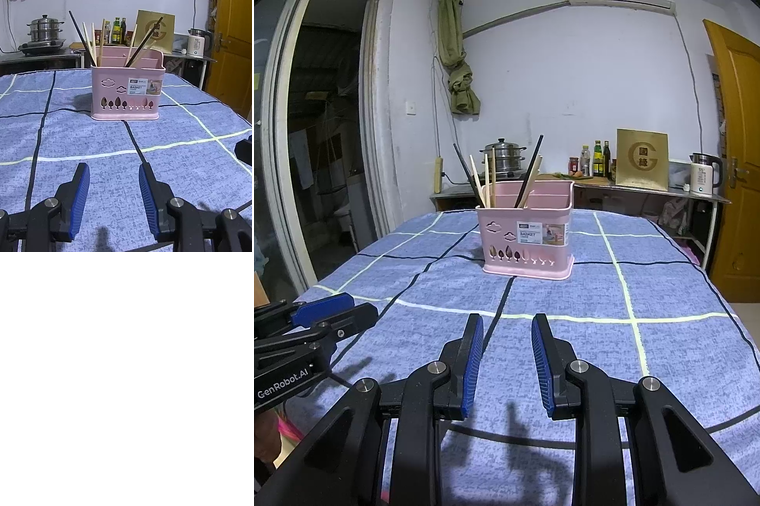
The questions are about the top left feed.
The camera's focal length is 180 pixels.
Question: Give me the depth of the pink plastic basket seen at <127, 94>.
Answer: Roughly 35.6cm.

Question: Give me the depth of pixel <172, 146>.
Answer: Roughly 30.7cm.

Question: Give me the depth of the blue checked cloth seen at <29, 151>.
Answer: Roughly 25.9cm.

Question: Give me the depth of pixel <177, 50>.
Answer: Roughly 150.4cm.

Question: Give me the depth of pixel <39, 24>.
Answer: Roughly 110.5cm.

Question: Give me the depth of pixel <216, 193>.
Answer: Roughly 21.8cm.

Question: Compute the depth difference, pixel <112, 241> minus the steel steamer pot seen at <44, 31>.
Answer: Roughly -99.1cm.

